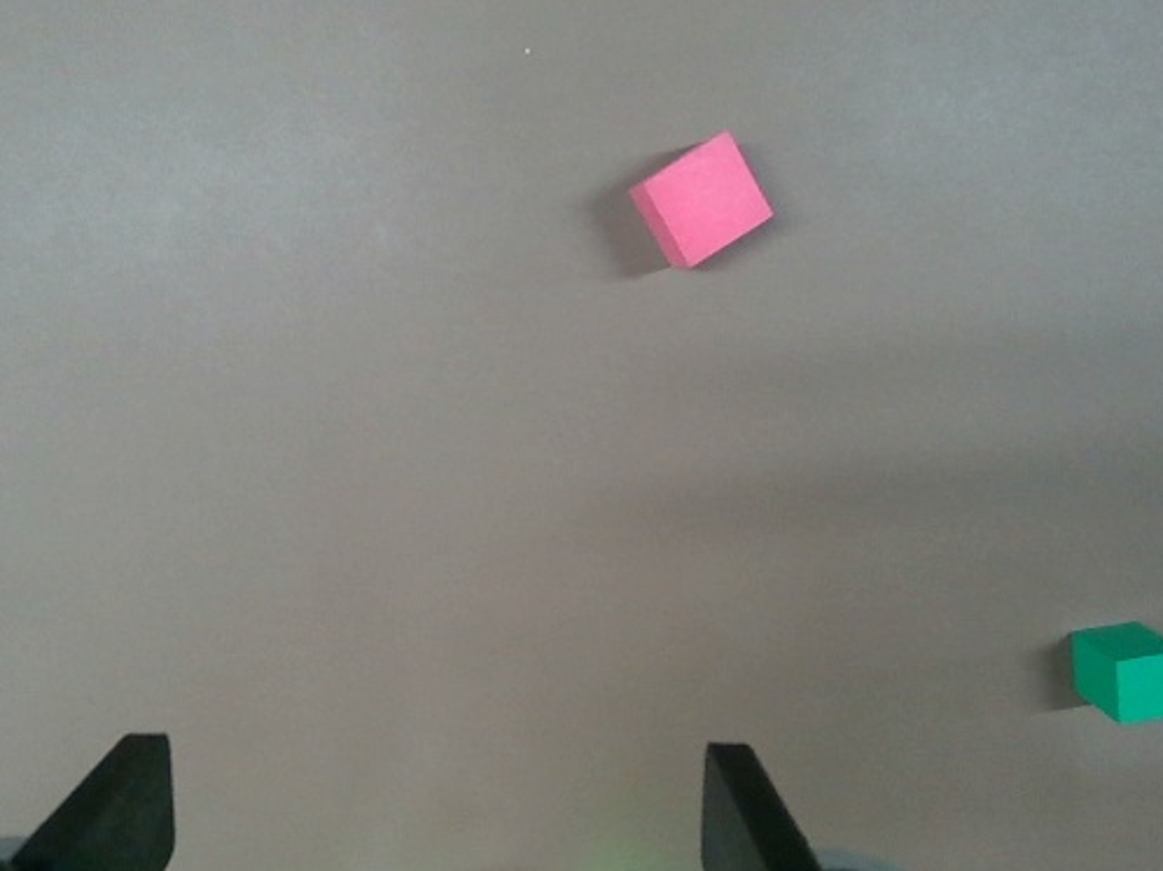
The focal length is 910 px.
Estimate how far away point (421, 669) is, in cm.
67.5
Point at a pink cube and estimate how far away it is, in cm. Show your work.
Position in the image: (704, 204)
Edge pixels: (675, 160), (728, 248)
Apparent span = √((728 - 675)² + (248 - 160)²) = 103 px
Physical span ≈ 6.2 cm
Depth = focal length · physical span / apparent span = 910 · 6.2 / 103 = 54.8 cm
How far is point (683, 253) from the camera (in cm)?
55.5
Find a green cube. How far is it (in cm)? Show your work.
Position in the image: (1133, 669)
Edge pixels: (1126, 622), (1134, 722)
Apparent span = √((1134 - 1126)² + (722 - 622)²) = 100 px
Physical span ≈ 7.2 cm
Depth = focal length · physical span / apparent span = 910 · 7.2 / 100 = 65.5 cm
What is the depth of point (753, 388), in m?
0.629
